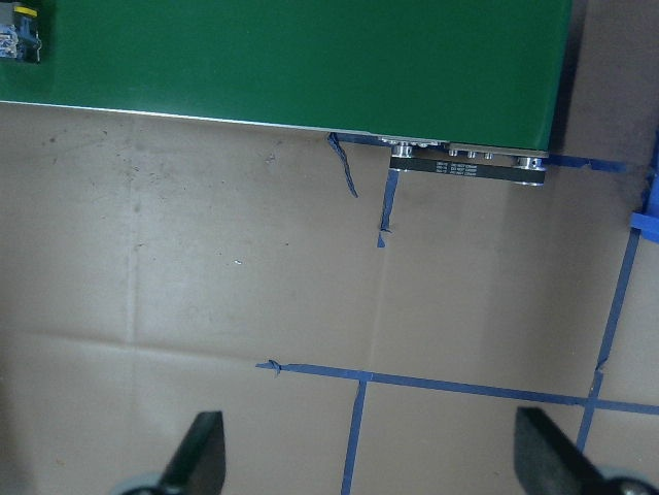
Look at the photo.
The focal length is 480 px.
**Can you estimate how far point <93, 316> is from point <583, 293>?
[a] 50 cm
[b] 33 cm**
[a] 50 cm

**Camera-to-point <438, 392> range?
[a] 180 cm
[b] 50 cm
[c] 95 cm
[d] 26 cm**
[b] 50 cm

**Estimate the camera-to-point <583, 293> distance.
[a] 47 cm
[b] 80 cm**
[a] 47 cm

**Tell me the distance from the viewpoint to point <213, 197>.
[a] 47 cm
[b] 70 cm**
[a] 47 cm

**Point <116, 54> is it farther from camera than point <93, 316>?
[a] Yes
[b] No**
[b] No

